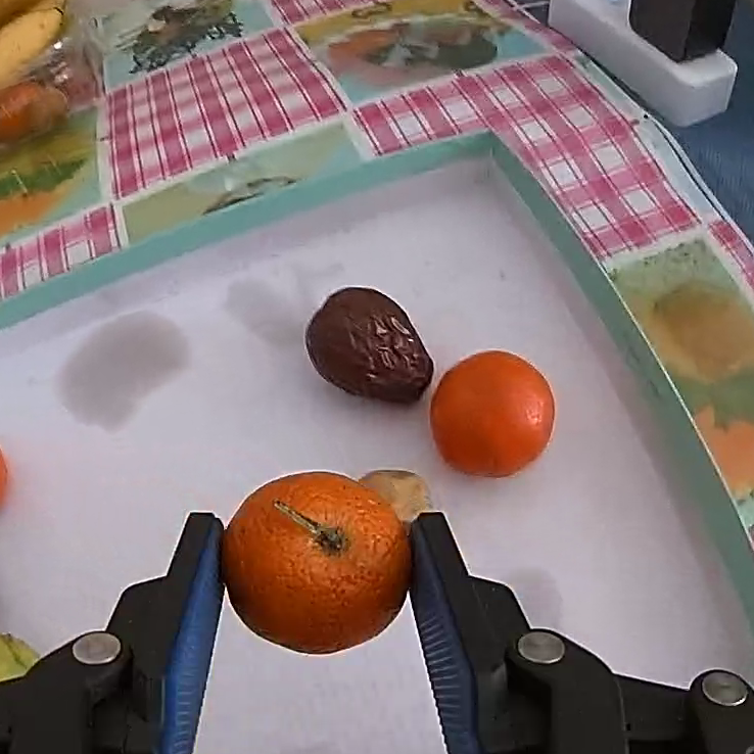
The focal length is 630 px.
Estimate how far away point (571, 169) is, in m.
0.255
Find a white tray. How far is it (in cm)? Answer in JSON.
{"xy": [150, 384], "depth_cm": 24.2}
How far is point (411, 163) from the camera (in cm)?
24.2
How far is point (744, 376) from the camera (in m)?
0.198
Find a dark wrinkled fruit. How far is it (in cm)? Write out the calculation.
Location: (366, 347)
Edges: (344, 390), (400, 306)
Apparent span = sqrt((400 - 344)^2 + (390 - 306)^2) = 101 px
Real span ≈ 3.3 cm
Depth = focal length * real span / apparent span = 630 * 3.3 / 101 = 20.6 cm
